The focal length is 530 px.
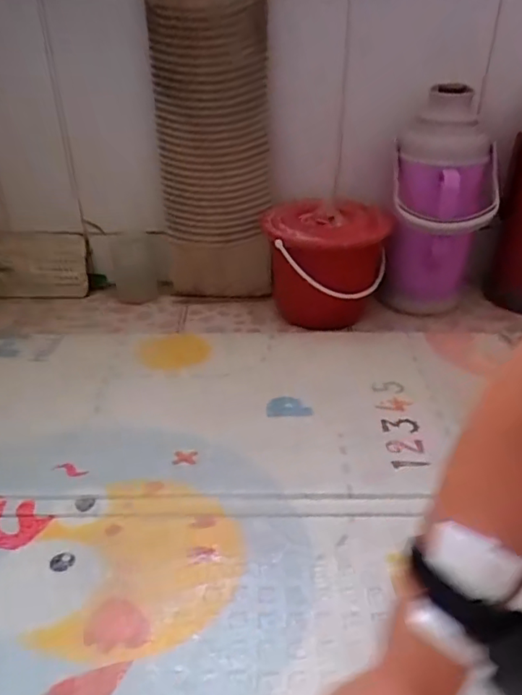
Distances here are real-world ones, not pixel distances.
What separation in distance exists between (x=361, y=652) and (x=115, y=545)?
0.269 metres

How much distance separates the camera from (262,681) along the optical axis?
440 mm

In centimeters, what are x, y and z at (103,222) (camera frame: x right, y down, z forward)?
(-32.8, -26.1, 111.0)

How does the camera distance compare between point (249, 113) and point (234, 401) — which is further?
point (249, 113)

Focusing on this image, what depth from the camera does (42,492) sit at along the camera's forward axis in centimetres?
63.3

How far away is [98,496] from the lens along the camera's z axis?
622mm

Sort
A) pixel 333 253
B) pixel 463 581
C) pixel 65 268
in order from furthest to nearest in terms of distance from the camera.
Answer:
pixel 65 268 → pixel 333 253 → pixel 463 581

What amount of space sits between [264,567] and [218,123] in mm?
704

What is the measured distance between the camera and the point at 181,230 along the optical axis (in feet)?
3.872

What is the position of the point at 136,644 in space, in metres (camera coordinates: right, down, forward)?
(-0.110, 0.262, 0.470)

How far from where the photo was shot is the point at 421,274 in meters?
0.954

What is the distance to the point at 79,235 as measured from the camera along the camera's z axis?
114.1cm

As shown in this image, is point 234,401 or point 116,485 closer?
point 116,485

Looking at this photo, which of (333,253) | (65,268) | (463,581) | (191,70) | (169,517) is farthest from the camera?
(65,268)

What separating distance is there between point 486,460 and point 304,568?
272 mm

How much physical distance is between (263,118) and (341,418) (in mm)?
602

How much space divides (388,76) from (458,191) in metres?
0.351

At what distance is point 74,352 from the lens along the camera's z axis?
918 mm

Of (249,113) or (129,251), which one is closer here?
(249,113)

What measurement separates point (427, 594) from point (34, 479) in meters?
0.497

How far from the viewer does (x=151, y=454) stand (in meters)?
0.672

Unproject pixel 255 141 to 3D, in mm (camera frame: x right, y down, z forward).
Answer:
(-11, -399, 1036)

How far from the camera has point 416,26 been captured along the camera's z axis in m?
1.070
